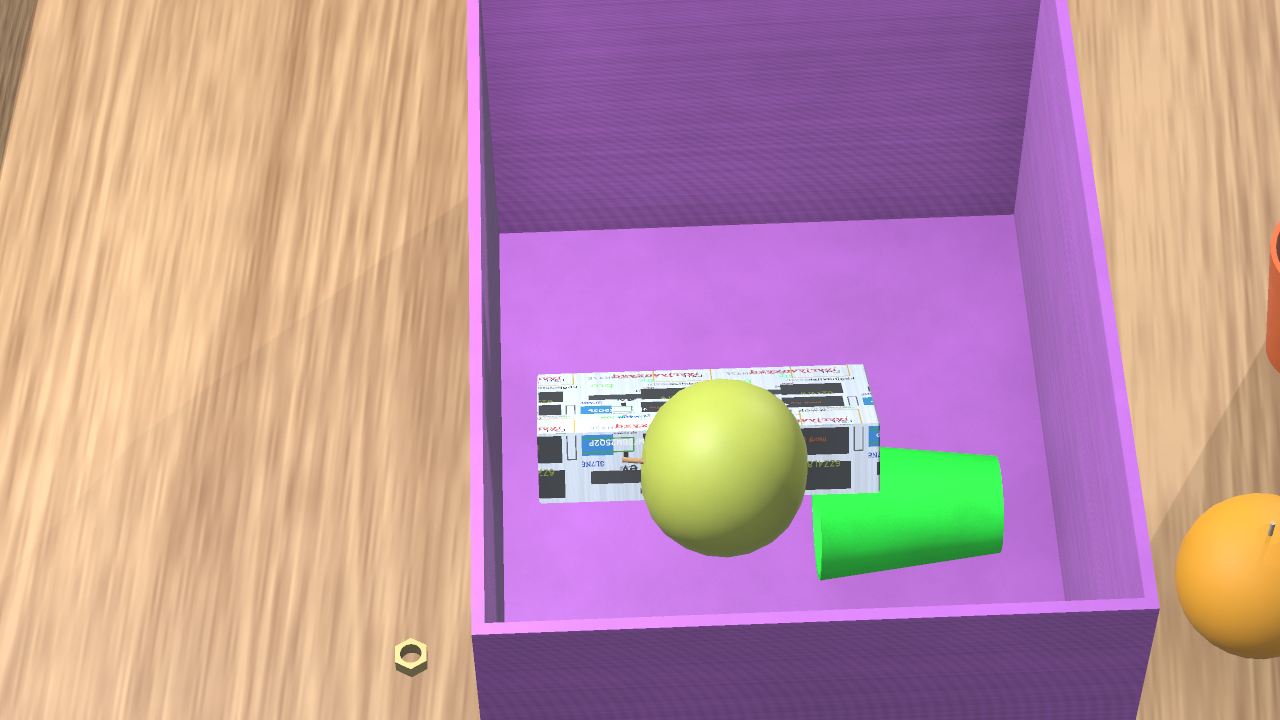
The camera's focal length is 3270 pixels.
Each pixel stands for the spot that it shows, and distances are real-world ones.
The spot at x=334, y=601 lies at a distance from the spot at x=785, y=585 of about 0.2 meters.
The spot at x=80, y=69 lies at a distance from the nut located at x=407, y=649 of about 0.4 meters.
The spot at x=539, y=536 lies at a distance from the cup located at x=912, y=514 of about 0.2 meters.
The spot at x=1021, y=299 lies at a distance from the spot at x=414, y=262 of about 0.3 meters.
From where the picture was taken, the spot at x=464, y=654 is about 1.7 meters away.
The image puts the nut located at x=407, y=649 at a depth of 1.7 meters.
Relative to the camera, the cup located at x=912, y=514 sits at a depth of 1.6 meters.
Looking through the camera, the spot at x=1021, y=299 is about 1.8 meters away.
